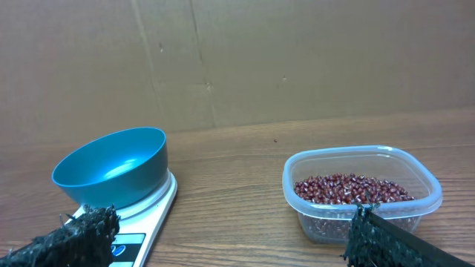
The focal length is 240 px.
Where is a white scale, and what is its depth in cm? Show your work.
Location: (142, 215)
Opposite edges: (119, 209), (160, 227)
Apparent size = sqrt((160 - 119)^2 + (227 - 209)^2) = 45 px
Real size ≈ 6.4 cm
Distance from the camera = focal length * real size / apparent size = 240 * 6.4 / 45 = 34.1 cm
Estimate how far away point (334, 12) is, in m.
0.508
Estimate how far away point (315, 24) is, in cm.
52.3
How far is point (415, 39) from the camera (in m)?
0.509
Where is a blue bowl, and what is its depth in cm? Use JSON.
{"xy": [119, 156], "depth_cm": 44.3}
